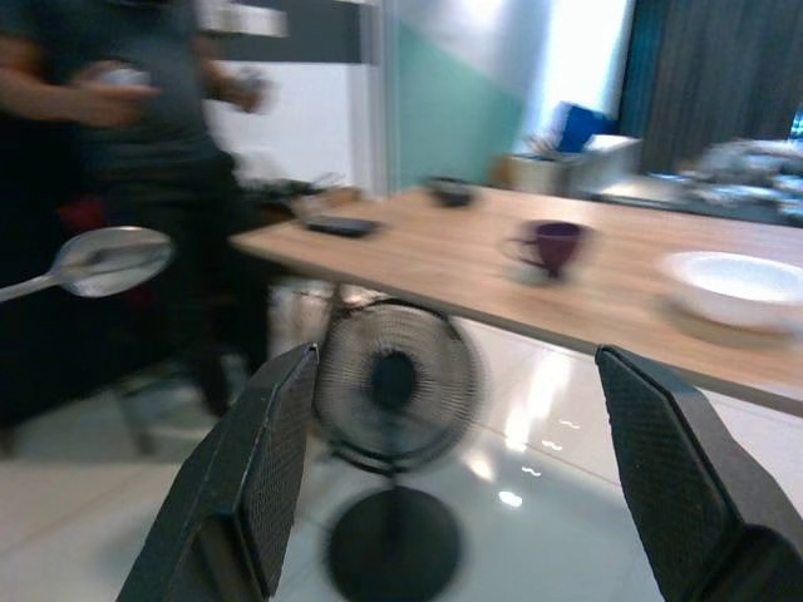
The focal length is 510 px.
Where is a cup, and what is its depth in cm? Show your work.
Location: (547, 245)
Edges: (522, 229), (575, 255)
Apparent span = √((575 − 522)² + (255 − 229)²) = 59 px
True span ≈ 8.4 cm
Depth = focal length × true span / apparent span = 510 × 8.4 / 59 = 72.6 cm
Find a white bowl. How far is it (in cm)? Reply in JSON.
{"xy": [743, 279], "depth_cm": 63.3}
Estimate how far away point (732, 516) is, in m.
0.06
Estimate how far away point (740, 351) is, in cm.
50.7
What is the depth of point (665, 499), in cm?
7.8
